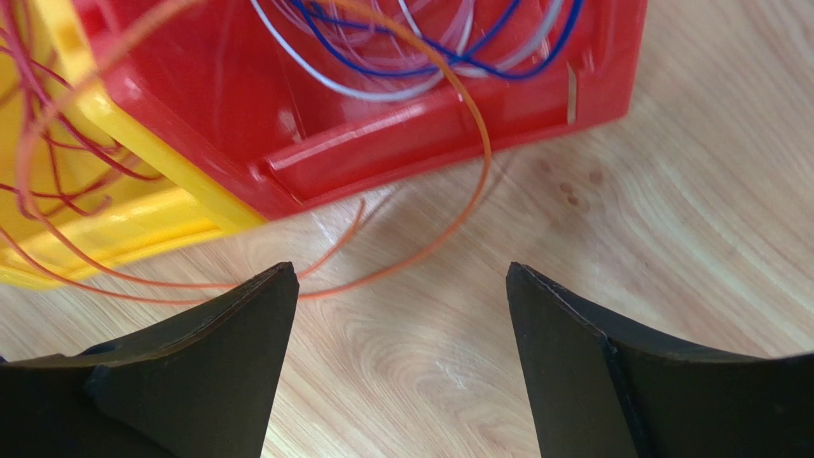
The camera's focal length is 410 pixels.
Straight-line range from the fingertips to the adjoining red bin located at column 297, row 145: 0.058 m.
Ignoring sideways offset, the adjoining yellow bin located at column 176, row 212 is ahead of the fingertips along the tool axis by 0.013 m.
The sideways correction needed to align the end effector with the adjoining yellow bin located at column 176, row 212 is 0.078 m left.
